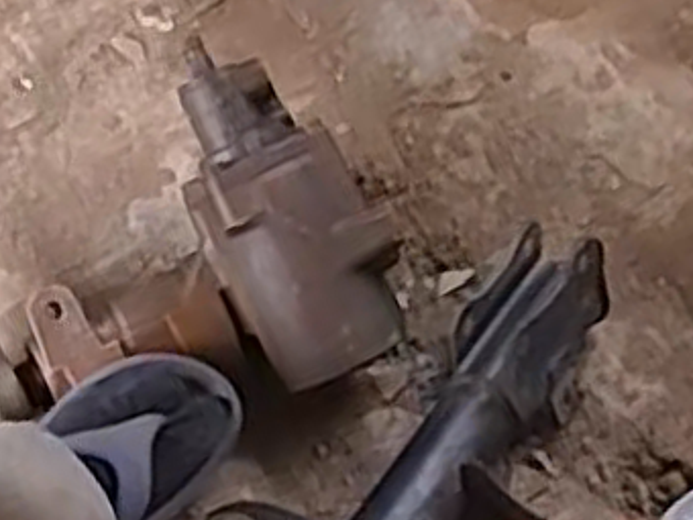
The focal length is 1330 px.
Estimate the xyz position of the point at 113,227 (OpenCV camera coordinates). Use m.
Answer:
(-0.171, -0.024, 0.965)

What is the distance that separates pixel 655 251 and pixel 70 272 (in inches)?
16.88

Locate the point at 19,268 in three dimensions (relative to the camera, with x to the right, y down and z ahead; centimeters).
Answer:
(-23.5, 0.6, 94.1)

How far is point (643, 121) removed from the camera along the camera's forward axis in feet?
3.446

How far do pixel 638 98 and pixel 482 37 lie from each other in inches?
5.27

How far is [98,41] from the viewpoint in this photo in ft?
3.443

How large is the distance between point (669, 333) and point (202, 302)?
1.097 ft

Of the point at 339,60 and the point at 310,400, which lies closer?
the point at 310,400

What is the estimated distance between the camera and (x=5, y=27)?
1046 millimetres

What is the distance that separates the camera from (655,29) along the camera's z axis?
110.4 cm

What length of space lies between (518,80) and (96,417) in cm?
45.1

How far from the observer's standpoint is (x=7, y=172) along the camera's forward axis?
981 mm

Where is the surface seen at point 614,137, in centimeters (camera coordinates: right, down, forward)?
(20.7, -9.5, 103.9)

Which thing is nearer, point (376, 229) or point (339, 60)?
point (376, 229)

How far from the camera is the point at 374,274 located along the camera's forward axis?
0.876m

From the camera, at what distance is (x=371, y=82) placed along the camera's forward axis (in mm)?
1052

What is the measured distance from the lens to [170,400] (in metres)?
0.811

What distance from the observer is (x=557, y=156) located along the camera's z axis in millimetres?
1029

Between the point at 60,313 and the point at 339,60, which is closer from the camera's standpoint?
the point at 60,313

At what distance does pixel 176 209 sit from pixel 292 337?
0.615ft

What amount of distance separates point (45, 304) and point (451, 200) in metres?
0.323
